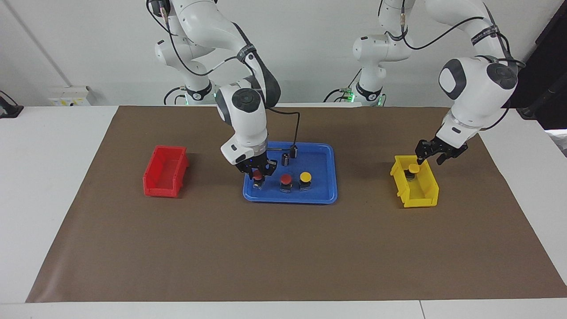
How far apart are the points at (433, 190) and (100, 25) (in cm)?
186.8
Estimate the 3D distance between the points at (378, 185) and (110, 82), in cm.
184.6
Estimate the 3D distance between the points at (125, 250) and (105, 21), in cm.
133.4
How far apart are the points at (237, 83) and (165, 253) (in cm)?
57.3
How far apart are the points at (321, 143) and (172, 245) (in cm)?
64.5
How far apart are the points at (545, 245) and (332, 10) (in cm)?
140.1
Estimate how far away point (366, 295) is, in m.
0.791
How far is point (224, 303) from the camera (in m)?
0.775
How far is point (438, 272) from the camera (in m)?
0.837
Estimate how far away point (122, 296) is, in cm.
78.2
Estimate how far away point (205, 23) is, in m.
0.703
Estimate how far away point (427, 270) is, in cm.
83.8
